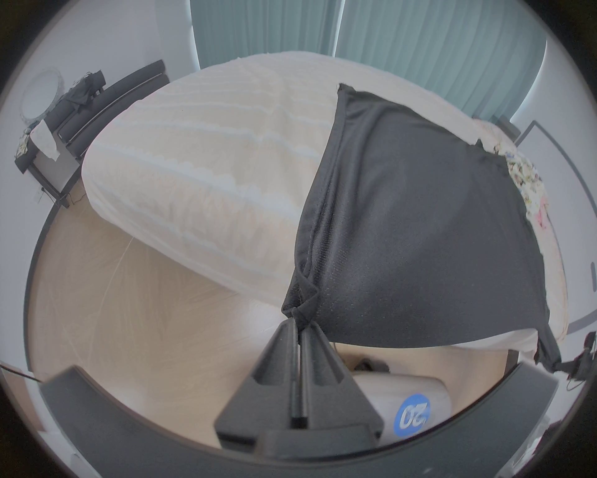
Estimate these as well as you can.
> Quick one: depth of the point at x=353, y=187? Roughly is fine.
The point at x=353, y=187 sits about 0.14m away.
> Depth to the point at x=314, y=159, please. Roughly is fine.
That's 0.16m.
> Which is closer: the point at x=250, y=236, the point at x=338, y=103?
That's the point at x=250, y=236.
